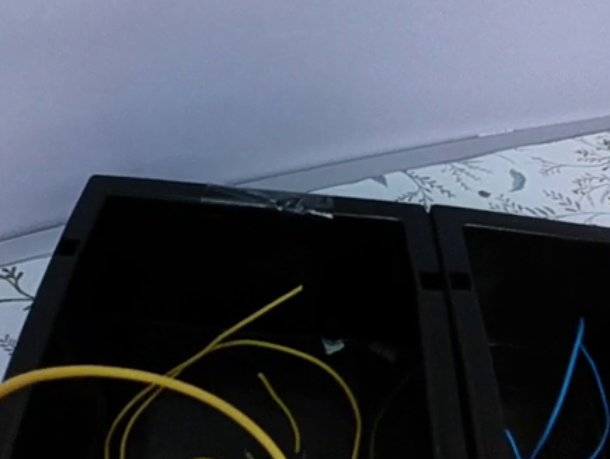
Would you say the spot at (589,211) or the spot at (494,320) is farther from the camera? spot at (589,211)
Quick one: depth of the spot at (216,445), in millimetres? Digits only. 169
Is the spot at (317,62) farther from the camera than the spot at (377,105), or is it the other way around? spot at (377,105)
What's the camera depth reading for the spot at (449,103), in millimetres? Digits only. 339
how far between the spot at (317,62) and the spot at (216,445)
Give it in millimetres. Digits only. 208
